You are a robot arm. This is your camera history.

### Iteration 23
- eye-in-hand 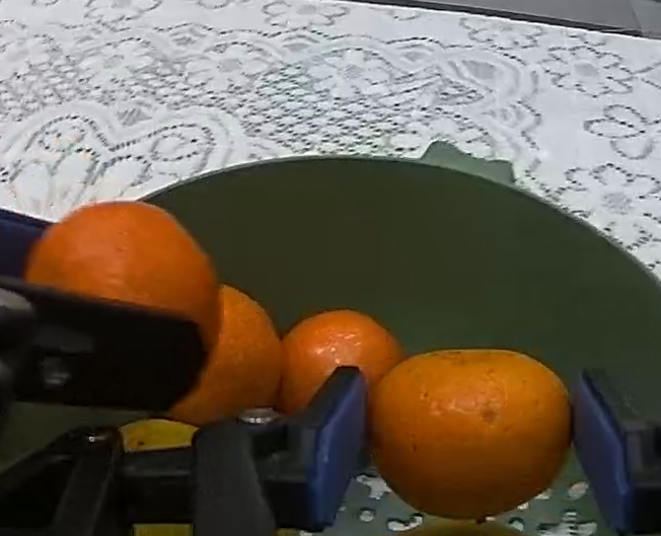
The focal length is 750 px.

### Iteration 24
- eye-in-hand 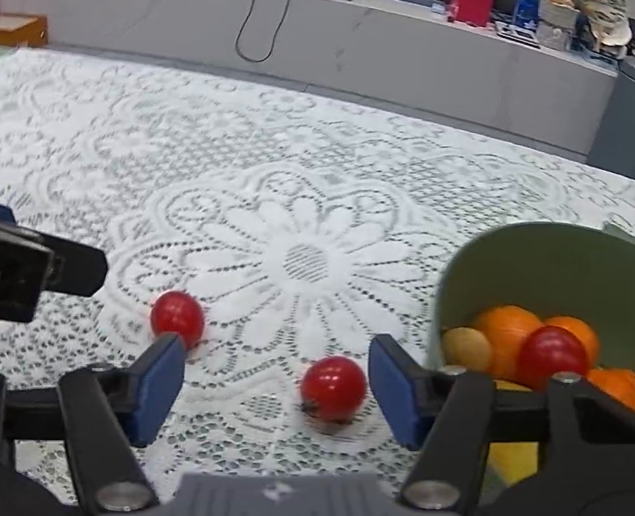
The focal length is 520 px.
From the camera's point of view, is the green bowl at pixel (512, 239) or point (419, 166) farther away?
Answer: point (419, 166)
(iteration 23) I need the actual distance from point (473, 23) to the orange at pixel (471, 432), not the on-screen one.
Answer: 16.7 inches
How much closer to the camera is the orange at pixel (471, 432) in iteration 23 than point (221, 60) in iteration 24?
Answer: 61.9 inches
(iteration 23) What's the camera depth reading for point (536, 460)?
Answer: 5.3 inches
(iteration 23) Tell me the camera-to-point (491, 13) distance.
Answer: 57.4 inches
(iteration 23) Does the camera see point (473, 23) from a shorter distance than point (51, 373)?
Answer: no
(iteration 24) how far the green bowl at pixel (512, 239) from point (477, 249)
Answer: 1.1 inches
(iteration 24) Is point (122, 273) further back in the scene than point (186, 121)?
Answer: no
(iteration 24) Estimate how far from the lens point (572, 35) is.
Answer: 61.6 inches
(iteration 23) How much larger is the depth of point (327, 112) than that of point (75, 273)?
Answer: 10.8 inches
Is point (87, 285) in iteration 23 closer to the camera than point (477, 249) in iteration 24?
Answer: yes
